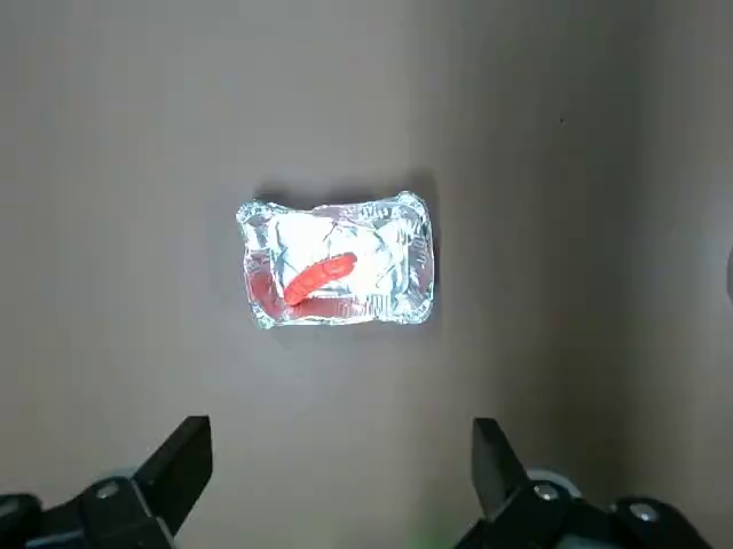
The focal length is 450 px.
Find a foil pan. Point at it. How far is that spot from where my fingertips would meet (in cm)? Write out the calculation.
Where the fingertips would meet: at (344, 424), depth: about 15.6 cm
Foil pan: at (385, 260), depth: about 55.8 cm
Ahead = object depth - fingertip depth = 55.8 - 15.6 = 40.2 cm
Right of the fingertips: about 2.9 cm
Down from the fingertips: about -7.7 cm
Straight-line distance = sqrt(ahead^2 + right^2 + down^2) = sqrt(40.2^2 + 2.9^2 + (-7.7)^2) = 41.0 cm
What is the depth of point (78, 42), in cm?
52.2
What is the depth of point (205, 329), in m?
0.591
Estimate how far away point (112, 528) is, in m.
0.079
